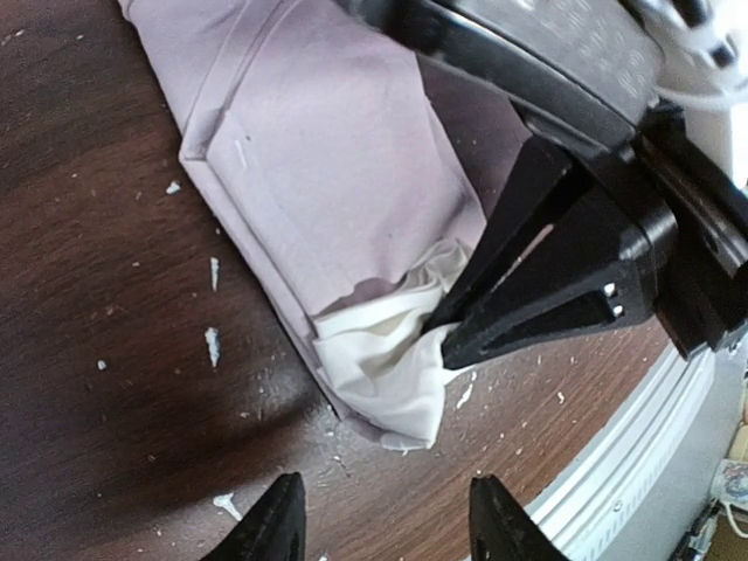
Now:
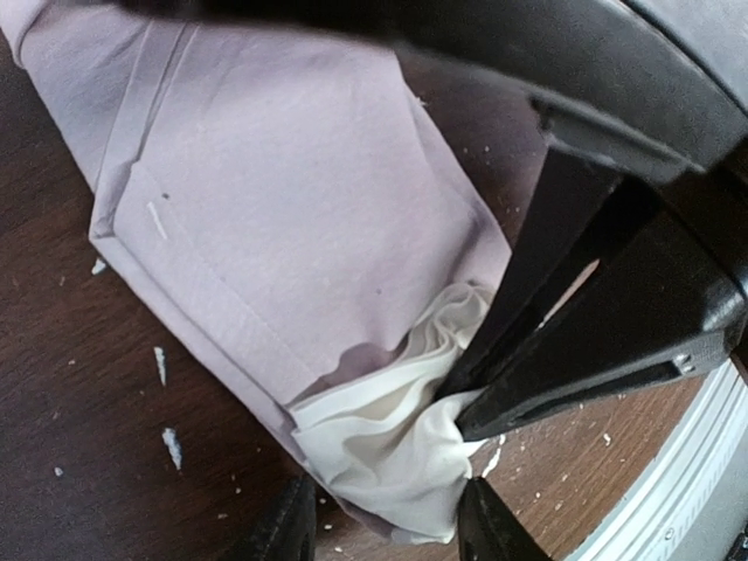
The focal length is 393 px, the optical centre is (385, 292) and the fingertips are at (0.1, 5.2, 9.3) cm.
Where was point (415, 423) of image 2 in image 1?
[410, 349]
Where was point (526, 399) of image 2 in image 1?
[498, 320]
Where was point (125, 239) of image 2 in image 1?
[214, 163]
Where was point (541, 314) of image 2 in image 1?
[510, 261]
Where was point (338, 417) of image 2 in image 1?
[351, 332]
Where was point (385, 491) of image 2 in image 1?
[380, 401]
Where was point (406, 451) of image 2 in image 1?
[401, 371]
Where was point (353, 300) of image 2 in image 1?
[368, 242]
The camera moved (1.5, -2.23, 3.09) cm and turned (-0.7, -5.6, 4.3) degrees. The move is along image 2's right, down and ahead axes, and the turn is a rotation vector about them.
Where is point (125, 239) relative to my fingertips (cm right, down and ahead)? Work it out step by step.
Match in image 1: (214, 163)
Lens distortion: too large to triangulate
Estimated depth ≈ 8.2 cm
Right of the camera ≈ -6.4 cm
Down from the camera ≈ -1.3 cm
Offset = (right, down, depth) − fingertips = (-6.4, -1.3, 8.2) − (0.1, 5.2, 9.3) = (-6.5, -6.5, -1.1) cm
Is that point where the fingertips would close? no
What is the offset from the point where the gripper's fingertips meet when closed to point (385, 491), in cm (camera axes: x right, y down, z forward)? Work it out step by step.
Match in image 1: (380, 401)
Lens distortion: too large to triangulate
Estimated depth ≈ 9.5 cm
Right of the camera ≈ 0.0 cm
Down from the camera ≈ 5.3 cm
Offset = (right, down, depth) − fingertips = (0.0, 5.3, 9.5) − (0.1, 5.2, 9.3) = (-0.1, 0.1, 0.2) cm
Is that point where the fingertips would close? yes
